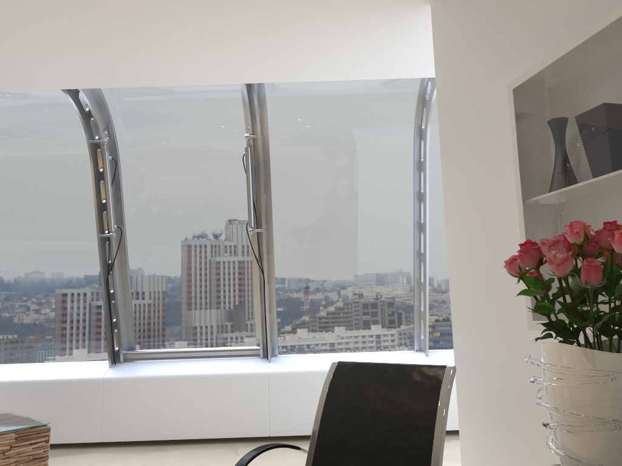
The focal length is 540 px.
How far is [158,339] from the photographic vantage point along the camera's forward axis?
551 centimetres

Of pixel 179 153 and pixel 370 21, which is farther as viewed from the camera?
pixel 179 153

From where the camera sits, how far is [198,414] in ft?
16.3

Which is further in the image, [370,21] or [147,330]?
[147,330]

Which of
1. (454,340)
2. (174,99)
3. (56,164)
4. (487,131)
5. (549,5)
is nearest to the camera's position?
(549,5)

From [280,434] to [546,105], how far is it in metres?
4.00

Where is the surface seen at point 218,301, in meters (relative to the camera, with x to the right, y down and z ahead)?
(-0.93, 0.70, 5.46)

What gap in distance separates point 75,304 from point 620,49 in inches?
207

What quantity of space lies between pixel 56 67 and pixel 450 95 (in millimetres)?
2647

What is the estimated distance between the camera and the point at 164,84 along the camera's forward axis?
4010mm

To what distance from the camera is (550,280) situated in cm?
129

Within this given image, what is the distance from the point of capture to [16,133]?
5.12 meters

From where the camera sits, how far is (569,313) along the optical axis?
47.5 inches

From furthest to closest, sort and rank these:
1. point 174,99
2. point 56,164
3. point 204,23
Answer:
point 56,164, point 174,99, point 204,23

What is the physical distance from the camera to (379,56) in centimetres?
367

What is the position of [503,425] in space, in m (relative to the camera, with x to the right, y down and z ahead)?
(0.84, 0.84, 2.37)

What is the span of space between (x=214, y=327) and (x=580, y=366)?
469 centimetres

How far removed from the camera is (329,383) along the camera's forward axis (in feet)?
8.37

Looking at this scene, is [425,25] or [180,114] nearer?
[425,25]

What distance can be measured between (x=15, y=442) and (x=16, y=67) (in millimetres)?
2626

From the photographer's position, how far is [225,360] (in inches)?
209

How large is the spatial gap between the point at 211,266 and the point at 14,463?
233cm

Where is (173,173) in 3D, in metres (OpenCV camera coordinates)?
(-1.34, -0.58, 5.26)
